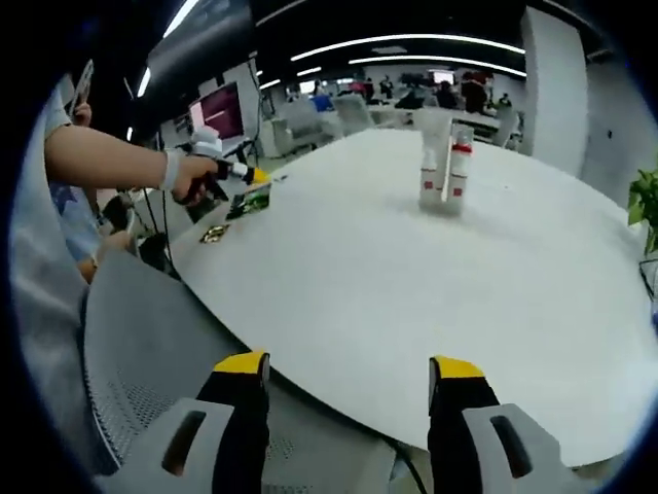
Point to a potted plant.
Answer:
[646, 201]

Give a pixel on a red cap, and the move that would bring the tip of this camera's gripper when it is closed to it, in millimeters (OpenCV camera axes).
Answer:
[462,148], offset (188, -239, 164)

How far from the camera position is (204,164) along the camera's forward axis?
0.982ft

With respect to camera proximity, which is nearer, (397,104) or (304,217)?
(304,217)

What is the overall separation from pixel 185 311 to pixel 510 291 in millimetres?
482

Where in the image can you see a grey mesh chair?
[134,359]

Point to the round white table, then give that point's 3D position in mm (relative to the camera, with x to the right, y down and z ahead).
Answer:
(412,300), at (83, 50, 248)

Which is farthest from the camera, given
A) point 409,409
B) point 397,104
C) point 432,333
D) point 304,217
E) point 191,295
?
point 397,104

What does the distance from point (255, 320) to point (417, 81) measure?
18.347ft

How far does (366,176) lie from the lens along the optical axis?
52.8 cm

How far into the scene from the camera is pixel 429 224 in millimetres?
351

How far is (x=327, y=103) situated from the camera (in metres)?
2.375

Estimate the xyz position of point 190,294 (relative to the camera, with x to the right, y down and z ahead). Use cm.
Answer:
(-26.3, 6.3, 30.4)

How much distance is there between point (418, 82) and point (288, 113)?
11.350 ft

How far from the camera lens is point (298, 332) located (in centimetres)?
23.4

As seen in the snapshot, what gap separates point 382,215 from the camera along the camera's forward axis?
1.262 ft

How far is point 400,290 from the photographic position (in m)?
0.260

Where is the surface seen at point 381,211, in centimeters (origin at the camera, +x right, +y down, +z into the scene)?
(7.2, -8.7, 39.6)

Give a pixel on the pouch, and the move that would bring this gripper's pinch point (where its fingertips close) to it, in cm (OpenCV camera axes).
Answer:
(247, 201), offset (-26.4, -20.5, 39.1)

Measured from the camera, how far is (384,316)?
237mm

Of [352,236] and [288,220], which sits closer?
[352,236]

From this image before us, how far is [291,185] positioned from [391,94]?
5368mm
